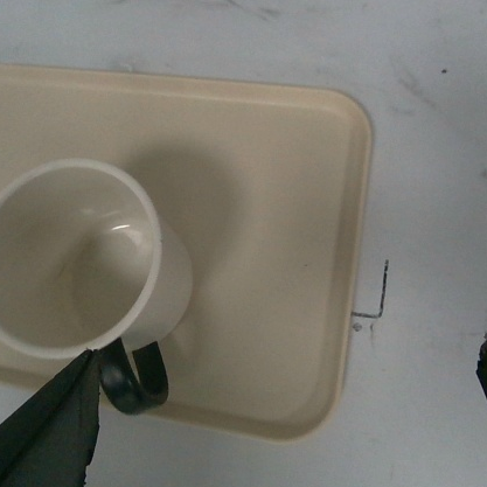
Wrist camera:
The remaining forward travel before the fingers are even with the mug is 18.0 cm.
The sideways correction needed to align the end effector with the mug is 11.0 cm to the left.
